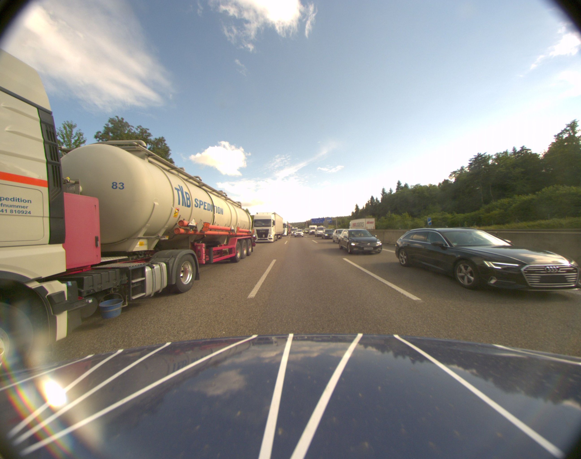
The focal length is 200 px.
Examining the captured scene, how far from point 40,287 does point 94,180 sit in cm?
239

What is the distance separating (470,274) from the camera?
4744 mm

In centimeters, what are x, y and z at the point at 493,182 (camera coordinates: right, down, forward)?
(7362, -1793, 7437)

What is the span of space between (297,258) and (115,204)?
875 cm

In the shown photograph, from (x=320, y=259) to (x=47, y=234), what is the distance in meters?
9.98

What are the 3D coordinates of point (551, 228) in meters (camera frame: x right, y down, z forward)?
(29.53, -0.31, 23.20)

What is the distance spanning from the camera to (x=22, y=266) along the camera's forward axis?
2.19m

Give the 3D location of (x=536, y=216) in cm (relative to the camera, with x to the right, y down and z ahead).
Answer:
(3805, -239, 3176)

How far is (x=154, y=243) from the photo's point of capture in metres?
4.98

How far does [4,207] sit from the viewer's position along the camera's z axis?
205cm

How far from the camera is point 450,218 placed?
52.3 meters

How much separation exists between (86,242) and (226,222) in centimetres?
592

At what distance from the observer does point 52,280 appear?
2424 mm

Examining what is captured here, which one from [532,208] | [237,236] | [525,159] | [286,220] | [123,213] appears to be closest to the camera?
[123,213]

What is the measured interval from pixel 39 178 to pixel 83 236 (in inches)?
42.0

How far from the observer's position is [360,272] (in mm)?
7569

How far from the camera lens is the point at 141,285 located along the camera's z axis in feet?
12.7

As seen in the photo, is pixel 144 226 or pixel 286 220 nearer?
pixel 144 226

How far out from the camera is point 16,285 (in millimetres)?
2106

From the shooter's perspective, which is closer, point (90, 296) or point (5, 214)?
point (5, 214)

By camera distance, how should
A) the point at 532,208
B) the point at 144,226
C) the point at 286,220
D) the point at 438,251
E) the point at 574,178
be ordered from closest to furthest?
the point at 144,226, the point at 438,251, the point at 532,208, the point at 286,220, the point at 574,178

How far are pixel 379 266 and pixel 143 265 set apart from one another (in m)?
8.31
